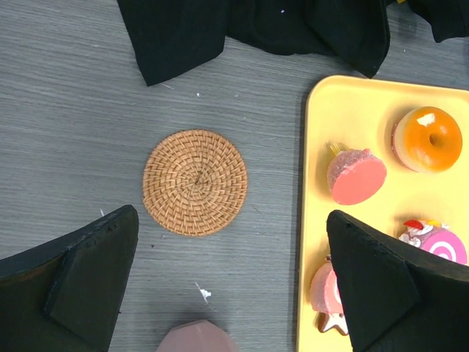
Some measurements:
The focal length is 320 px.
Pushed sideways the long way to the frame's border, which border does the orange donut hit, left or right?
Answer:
left
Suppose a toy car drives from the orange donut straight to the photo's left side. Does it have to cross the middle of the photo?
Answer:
yes
